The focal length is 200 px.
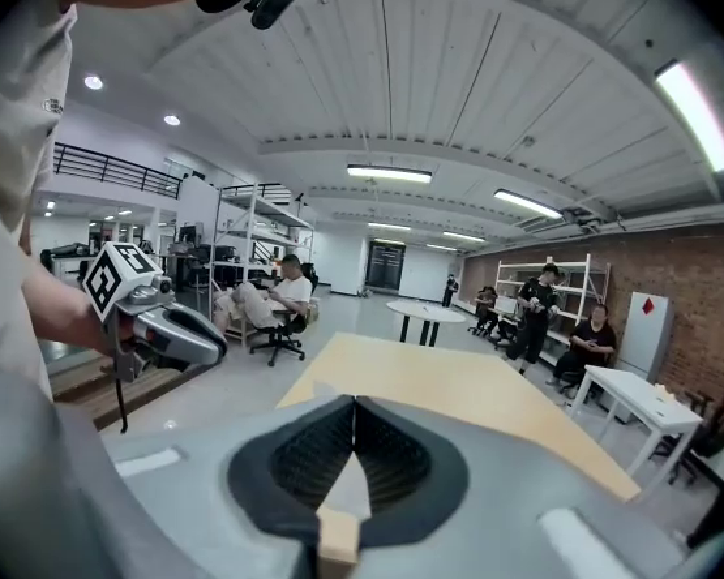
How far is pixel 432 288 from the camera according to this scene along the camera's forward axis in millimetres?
6072

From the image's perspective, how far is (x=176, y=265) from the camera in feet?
11.297

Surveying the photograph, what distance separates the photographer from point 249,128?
2.116 metres

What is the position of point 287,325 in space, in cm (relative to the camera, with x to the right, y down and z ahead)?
(-80.7, 38.6, 203.5)

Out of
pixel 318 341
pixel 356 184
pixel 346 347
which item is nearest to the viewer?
pixel 346 347

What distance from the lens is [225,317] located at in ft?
5.795

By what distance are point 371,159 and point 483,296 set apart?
398.9 cm

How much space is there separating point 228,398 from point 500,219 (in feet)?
18.758

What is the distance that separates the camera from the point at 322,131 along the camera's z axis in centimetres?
227.0

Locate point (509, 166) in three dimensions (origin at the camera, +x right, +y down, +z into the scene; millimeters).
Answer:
(2012, -1702, 2117)

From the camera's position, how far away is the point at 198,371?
1.476 m

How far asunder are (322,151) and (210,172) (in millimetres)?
8243

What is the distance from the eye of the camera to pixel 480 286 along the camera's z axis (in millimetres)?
5765

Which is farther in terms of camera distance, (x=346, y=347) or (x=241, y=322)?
(x=241, y=322)

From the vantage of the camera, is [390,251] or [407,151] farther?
[390,251]

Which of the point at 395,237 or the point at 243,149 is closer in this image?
the point at 243,149

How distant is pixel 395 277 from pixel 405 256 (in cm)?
71.6

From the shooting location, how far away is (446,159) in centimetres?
223.7

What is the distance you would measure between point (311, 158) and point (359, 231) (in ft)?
10.229

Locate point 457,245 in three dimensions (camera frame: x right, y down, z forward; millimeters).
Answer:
(2908, -1354, 5689)

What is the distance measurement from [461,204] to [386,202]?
169.4 cm

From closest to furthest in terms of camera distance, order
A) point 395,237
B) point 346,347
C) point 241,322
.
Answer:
point 346,347, point 241,322, point 395,237

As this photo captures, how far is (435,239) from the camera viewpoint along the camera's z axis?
577.6 cm
